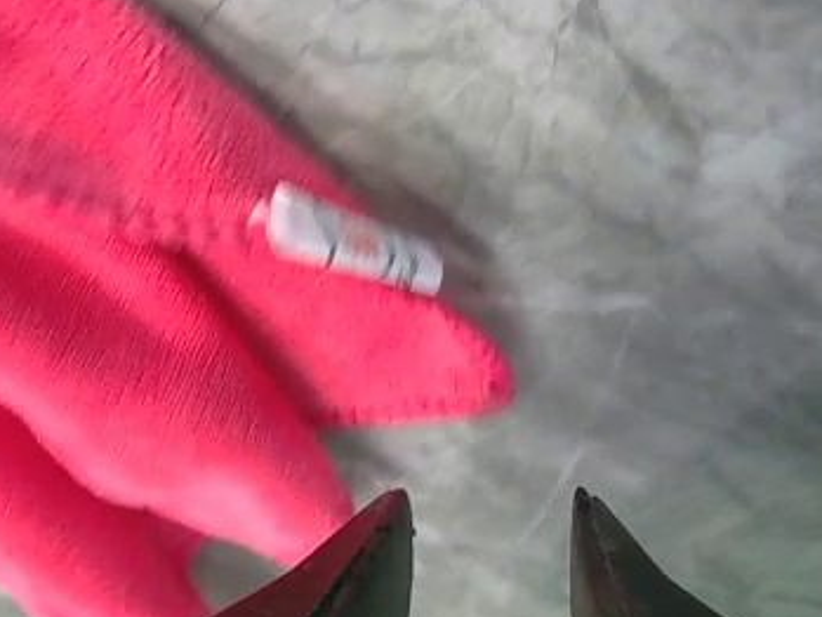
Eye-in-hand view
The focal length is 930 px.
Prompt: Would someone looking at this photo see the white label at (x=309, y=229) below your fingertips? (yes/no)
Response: no

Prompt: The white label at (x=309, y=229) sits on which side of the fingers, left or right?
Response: left

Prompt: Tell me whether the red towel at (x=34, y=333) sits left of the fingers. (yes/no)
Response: yes

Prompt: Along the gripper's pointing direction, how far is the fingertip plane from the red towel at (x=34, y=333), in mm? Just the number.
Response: 16

